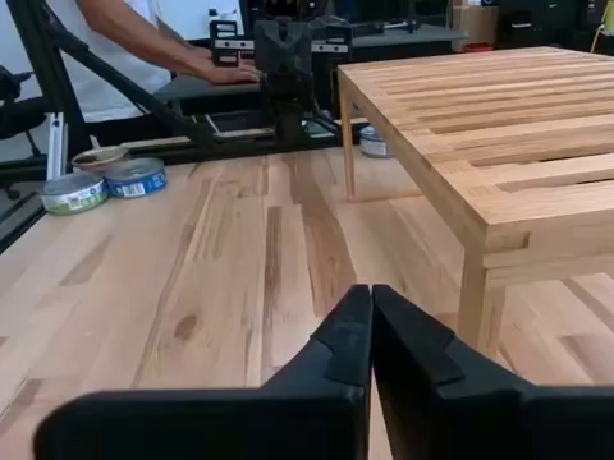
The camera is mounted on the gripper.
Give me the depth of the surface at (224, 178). about 67 centimetres
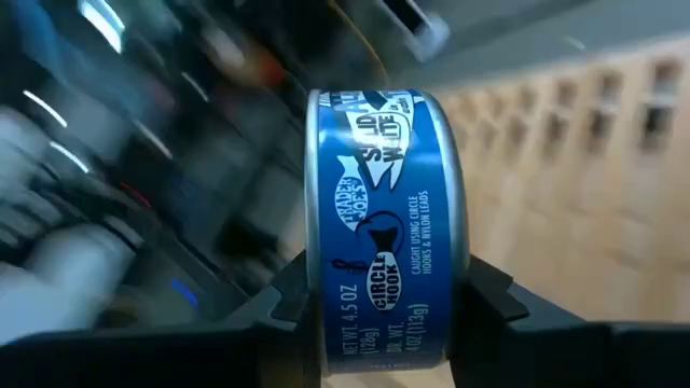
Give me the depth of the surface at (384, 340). about 8 centimetres
